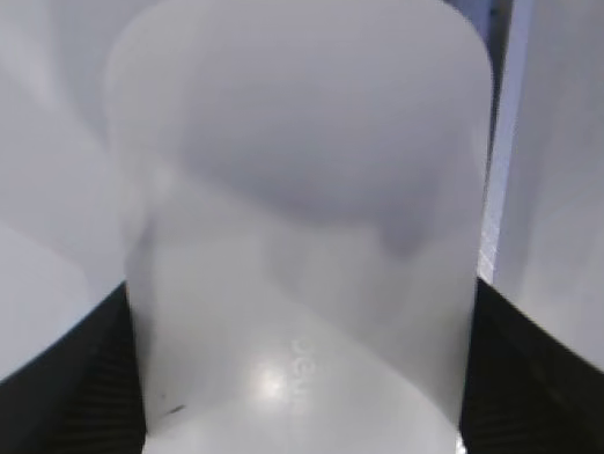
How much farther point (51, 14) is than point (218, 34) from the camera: 30 mm.
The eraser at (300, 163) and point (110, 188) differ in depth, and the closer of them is the eraser at (300, 163).
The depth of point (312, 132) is 87 mm.
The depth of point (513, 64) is 127 mm.
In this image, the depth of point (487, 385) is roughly 97 mm.
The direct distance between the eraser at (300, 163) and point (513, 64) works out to 68 mm.
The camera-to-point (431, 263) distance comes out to 95 mm.
